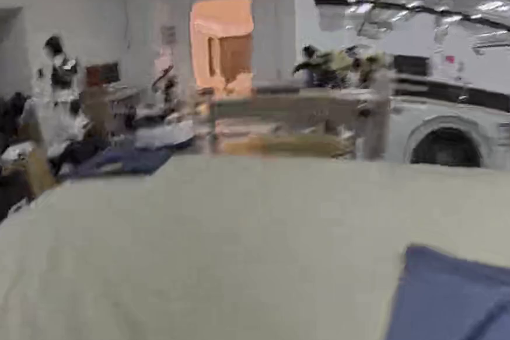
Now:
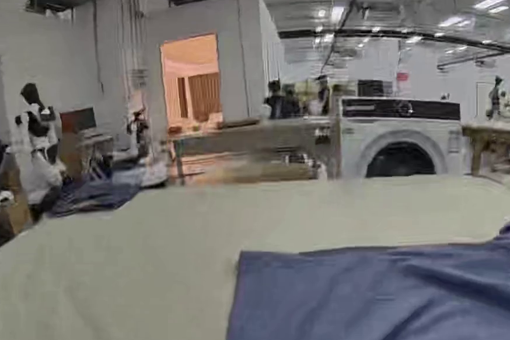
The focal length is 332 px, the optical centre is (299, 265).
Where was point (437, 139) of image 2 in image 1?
[486, 129]
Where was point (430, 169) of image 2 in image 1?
[476, 159]
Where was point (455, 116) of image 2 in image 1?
[505, 108]
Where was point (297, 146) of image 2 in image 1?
[335, 118]
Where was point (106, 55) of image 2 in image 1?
[134, 11]
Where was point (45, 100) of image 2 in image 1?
[70, 53]
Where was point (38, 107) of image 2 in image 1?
[62, 60]
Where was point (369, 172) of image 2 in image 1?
[415, 156]
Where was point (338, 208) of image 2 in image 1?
[396, 198]
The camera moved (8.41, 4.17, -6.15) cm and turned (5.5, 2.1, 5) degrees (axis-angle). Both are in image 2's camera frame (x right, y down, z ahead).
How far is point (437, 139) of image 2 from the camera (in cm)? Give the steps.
In image 1: (486, 129)
Lens distortion: too large to triangulate
Estimated depth ≈ 139.7 cm
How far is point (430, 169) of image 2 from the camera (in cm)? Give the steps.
In image 1: (476, 159)
Lens distortion: too large to triangulate
Estimated depth ≈ 149.8 cm
